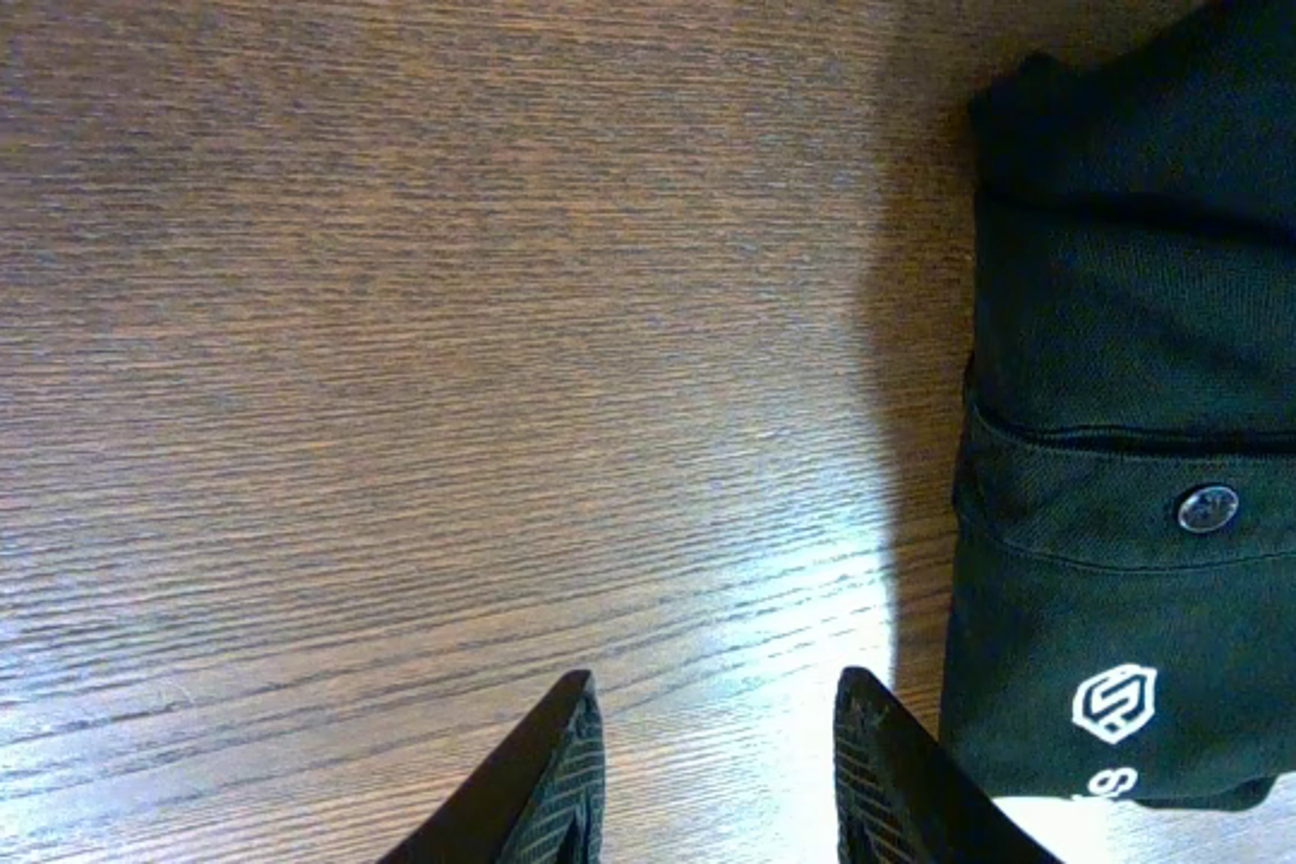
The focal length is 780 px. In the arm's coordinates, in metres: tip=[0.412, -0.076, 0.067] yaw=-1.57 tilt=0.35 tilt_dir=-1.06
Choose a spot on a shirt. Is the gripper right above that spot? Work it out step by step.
Shirt: pixel (1225, 411)
Spot straight below the gripper: (608, 494)
Error right in the picture ≈ 0.122 m
Error up in the picture ≈ 0.020 m
Picture right, in the arm's axes = (cos(yaw), sin(yaw)) = (cos(-1.57), sin(-1.57)) = (0.001, -1.000)
Picture up, in the arm's axes = (-sin(yaw), cos(yaw)) = (1.000, 0.001)
Move = error right · picture right + error up · picture up = 0.122 · (0.001, -1.000) + 0.020 · (1.000, 0.001) = (0.020, -0.122) m
Target = tip + move = (0.412, -0.076) + (0.020, -0.122) = (0.432, -0.198) m
Distance to move = √(0.020² + (-0.122)²) = 0.124 m
Lined up (within 0.02 m)? 0.124 ≥ 0.02, so no
